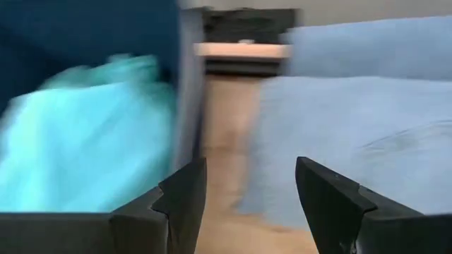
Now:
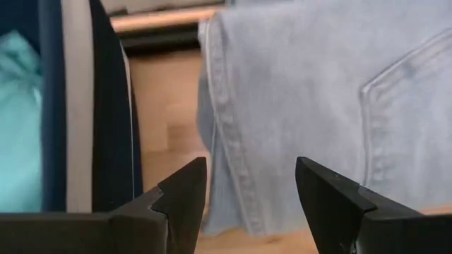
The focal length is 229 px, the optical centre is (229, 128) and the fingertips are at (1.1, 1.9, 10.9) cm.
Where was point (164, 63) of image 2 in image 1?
[233, 84]
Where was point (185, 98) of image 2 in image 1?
[244, 113]
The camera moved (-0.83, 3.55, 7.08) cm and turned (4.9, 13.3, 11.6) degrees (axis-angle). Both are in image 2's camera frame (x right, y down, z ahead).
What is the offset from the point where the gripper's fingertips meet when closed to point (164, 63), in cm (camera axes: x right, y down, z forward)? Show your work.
In image 1: (233, 84)
Lens distortion: small
Without the rotation = (233, 84) rotated by (-4.9, -13.3, -11.6) degrees = (173, 109)
Parallax in y = 109 - 63 = 46 px
Pixels from centre = 109 - 128 = -19 px
Depth = (focal length * move down - pixels from centre * move ahead) / parallax = (229 * 3.55 - (-19) * 7.08) / 46 = (812.95 - (-134.52)) / 46 = 947.47 / 46 = 20.6 cm
Right of the camera = (x - centre x) * depth / focal length = (164 - 229) * 20.6 / 229 = -5.8 cm
Down from the camera = (y - centre y) * depth / focal length = (63 - 128) * 20.6 / 229 = -5.8 cm
Offset = (right, down, depth) - fingertips = (-5.8, -5.8, 20.6) - (1.1, 1.9, 10.9) = (-6.9, -7.7, 9.7) cm
Would closing now pinch that exact spot? no
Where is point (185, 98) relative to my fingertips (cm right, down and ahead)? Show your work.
In image 1: (244, 113)
Lens distortion: small
Without the rotation = (244, 113) rotated by (-4.9, -13.3, -11.6) degrees = (189, 135)
Parallax in y = 135 - 98 = 37 px
Pixels from centre = 135 - 128 = 7 px
Depth = (focal length * move down - pixels from centre * move ahead) / parallax = (229 * 3.55 - 7 * 7.08) / 37 = (812.95 - 49.56) / 37 = 763.39 / 37 = 20.6 cm
Right of the camera = (x - centre x) * depth / focal length = (185 - 229) * 20.6 / 229 = -4.0 cm
Down from the camera = (y - centre y) * depth / focal length = (98 - 128) * 20.6 / 229 = -2.7 cm
Offset = (right, down, depth) - fingertips = (-4.0, -2.7, 20.6) - (1.1, 1.9, 10.9) = (-5.1, -4.6, 9.7) cm
Would closing now pinch that exact spot? no
